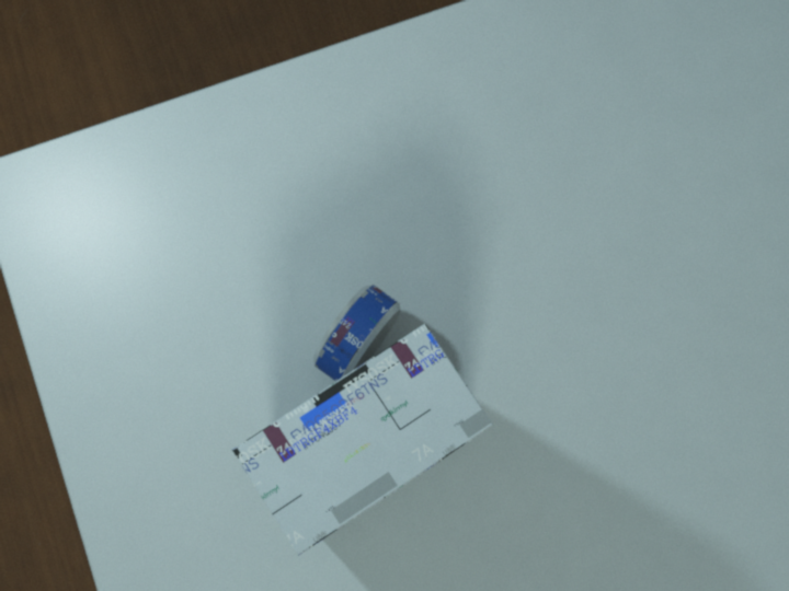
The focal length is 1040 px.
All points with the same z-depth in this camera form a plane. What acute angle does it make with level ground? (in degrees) 11
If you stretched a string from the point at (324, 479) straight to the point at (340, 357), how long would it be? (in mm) 182
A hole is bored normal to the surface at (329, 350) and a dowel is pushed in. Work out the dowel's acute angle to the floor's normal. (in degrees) 40
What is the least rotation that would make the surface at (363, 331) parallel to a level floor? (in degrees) 1
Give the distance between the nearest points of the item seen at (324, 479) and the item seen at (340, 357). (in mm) 16
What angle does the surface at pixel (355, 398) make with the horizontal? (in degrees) 0
